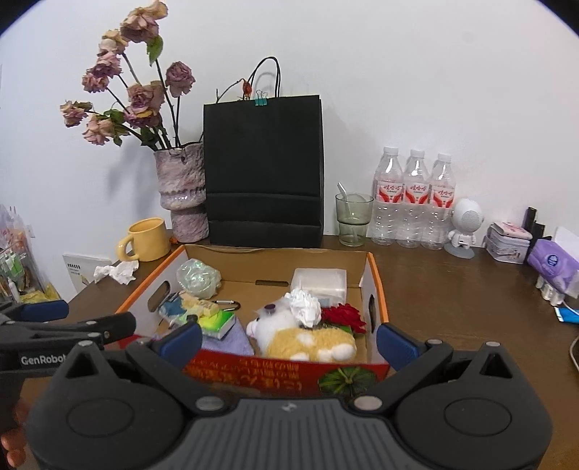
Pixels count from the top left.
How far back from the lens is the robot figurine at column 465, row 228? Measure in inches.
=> 20.6 inches
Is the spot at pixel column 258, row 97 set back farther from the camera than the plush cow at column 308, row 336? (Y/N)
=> Y
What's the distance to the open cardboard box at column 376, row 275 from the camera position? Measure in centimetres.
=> 35.7 centimetres
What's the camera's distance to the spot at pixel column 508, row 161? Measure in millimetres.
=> 471 millimetres
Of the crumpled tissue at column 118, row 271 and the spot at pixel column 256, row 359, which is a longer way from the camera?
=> the crumpled tissue at column 118, row 271
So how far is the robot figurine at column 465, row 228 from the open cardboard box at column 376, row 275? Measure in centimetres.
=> 34.3 centimetres
